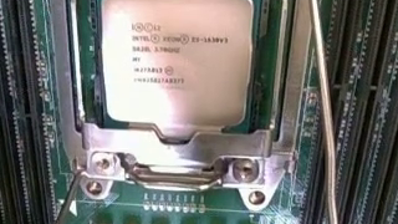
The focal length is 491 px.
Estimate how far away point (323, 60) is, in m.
0.142
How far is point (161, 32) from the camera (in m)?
0.139
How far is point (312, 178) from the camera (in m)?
0.160
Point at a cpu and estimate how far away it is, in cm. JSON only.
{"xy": [174, 54], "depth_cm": 14.1}
